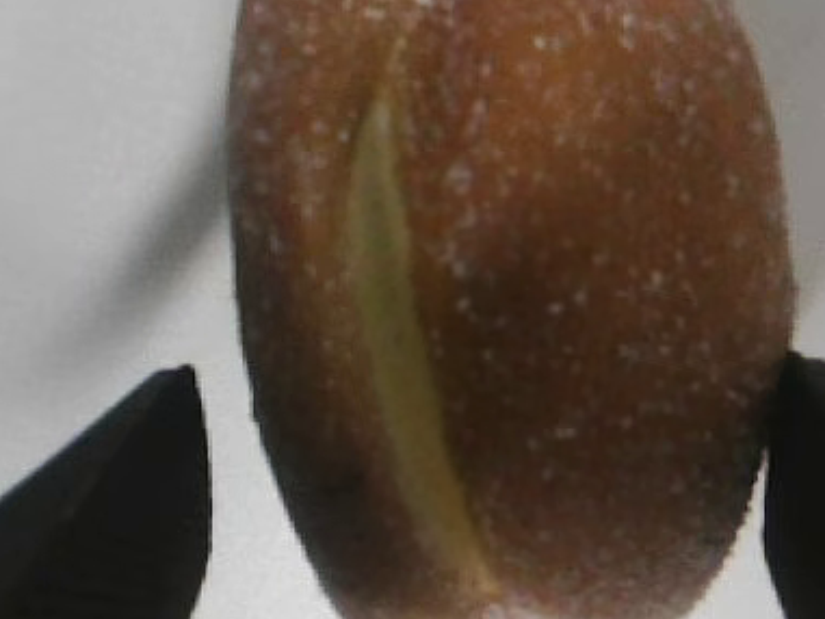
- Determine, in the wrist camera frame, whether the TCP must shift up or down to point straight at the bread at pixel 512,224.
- up
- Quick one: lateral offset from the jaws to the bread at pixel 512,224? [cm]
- 0.3 cm to the right
